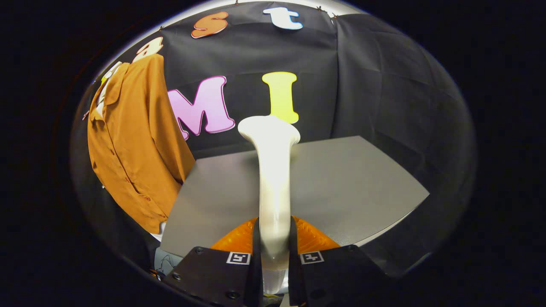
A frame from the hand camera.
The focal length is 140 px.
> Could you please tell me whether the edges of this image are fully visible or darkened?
The outer edges are black, leaving a rounded fisheye view in the middle.
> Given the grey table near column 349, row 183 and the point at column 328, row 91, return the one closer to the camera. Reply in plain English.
Pretty sure it's the grey table near column 349, row 183.
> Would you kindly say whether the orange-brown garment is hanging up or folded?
Hanging up
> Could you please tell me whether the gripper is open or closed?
The gripper looks closed around a long white object.
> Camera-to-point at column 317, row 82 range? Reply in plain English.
I'd estimate 58.8 centimetres.
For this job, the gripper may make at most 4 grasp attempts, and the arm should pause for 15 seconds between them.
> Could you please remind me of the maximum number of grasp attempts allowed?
4 attempts
